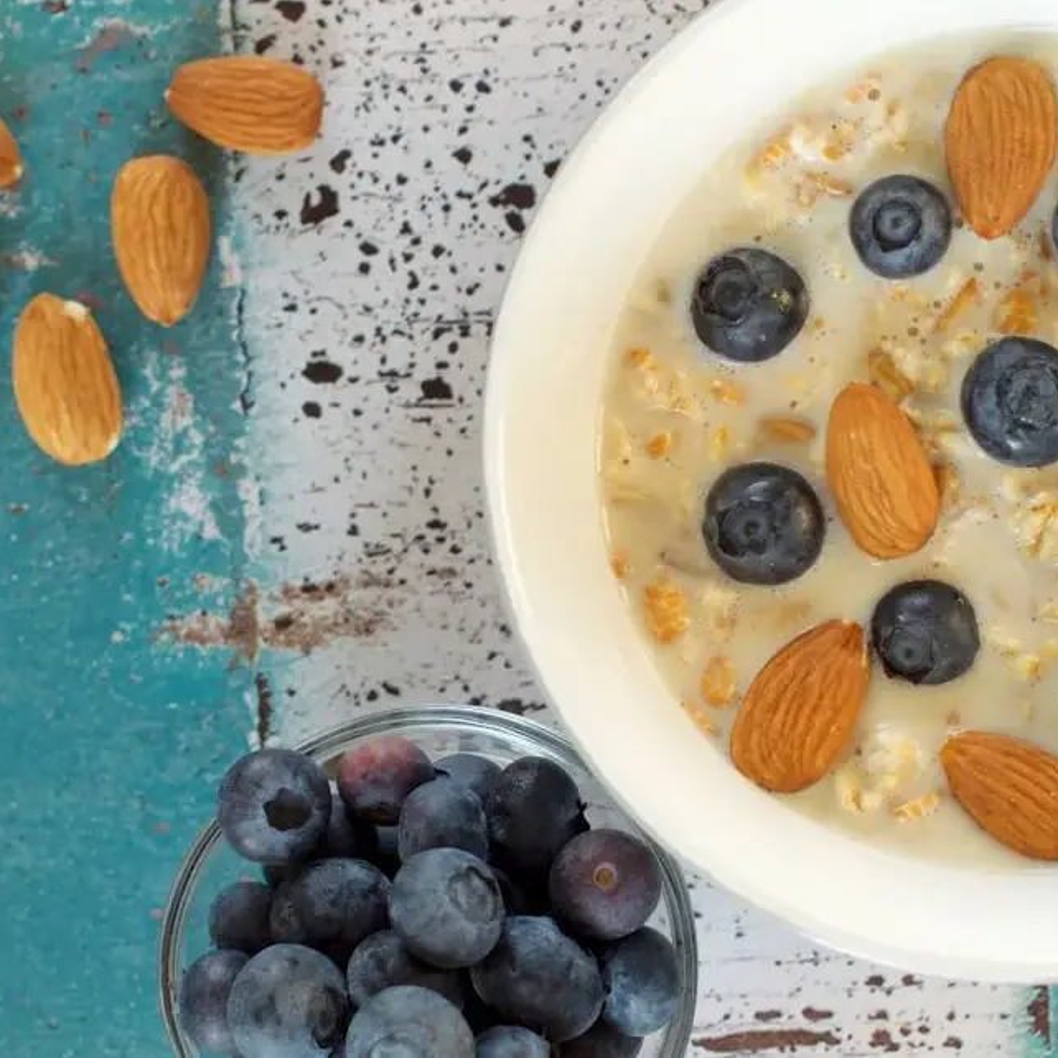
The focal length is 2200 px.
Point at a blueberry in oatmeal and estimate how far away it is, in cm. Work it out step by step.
Pixel: (1024, 401)
Endpoints: (994, 341), (1053, 460)
Apparent size = √((1053 − 994)² + (460 − 341)²) = 133 px
Actual size ≈ 1.6 cm
Distance from the camera = focal length × actual size / apparent size = 2200 × 1.6 / 133 = 26.5 cm
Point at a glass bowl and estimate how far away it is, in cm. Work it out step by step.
Pixel: (434, 742)
Endpoints: (182, 869), (640, 829)
Apparent size = √((640 − 182)² + (869 − 829)²) = 460 px
Actual size ≈ 5.9 cm
Distance from the camera = focal length × actual size / apparent size = 2200 × 5.9 / 460 = 28.2 cm
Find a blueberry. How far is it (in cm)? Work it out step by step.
Pixel: (541, 979)
Endpoints: (496, 946), (595, 1020)
Apparent size = √((595 − 496)² + (1020 − 946)²) = 124 px
Actual size ≈ 1.4 cm
Distance from the camera = focal length × actual size / apparent size = 2200 × 1.4 / 124 = 24.8 cm
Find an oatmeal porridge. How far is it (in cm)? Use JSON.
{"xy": [1022, 449], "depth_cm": 26.7}
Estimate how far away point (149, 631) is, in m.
0.302
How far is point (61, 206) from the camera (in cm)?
30.2
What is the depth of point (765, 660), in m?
0.278
